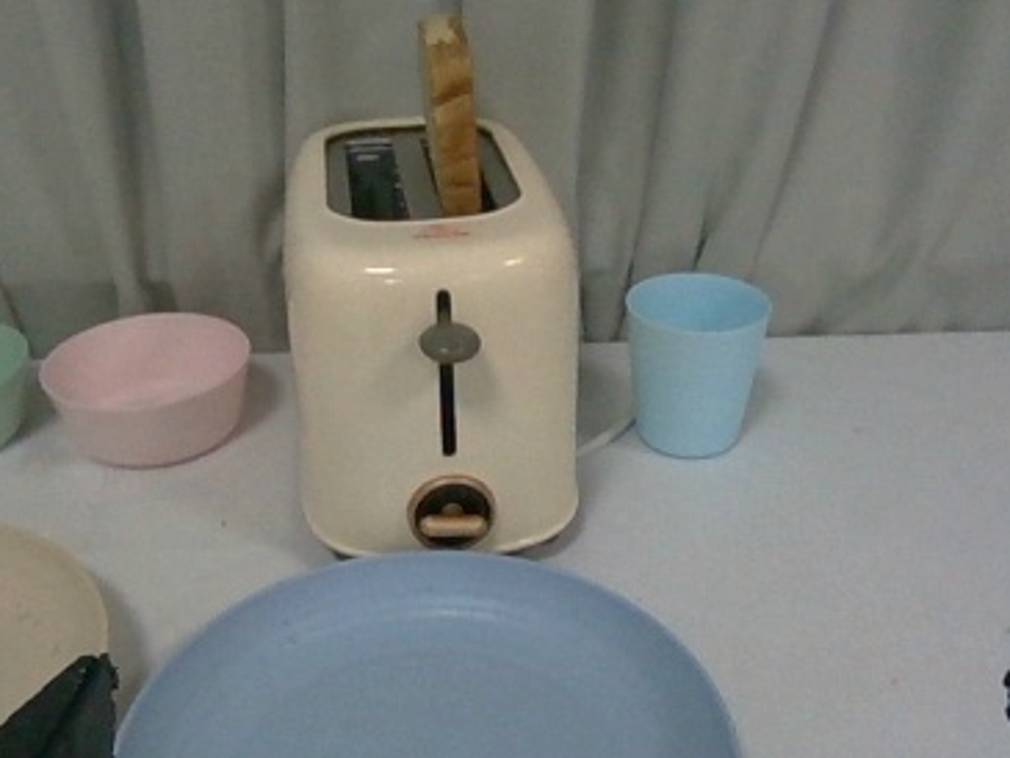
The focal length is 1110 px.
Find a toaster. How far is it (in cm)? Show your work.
Pixel: (433, 319)
Opposite edges: (292, 339), (577, 333)
Apparent size = √((577 − 292)² + (339 − 333)²) = 285 px
Actual size ≈ 12.5 cm
Depth = focal length × actual size / apparent size = 1110 × 12.5 / 285 = 48.7 cm
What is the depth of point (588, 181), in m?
0.660
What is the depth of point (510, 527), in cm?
51.3
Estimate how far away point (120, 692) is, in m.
0.469
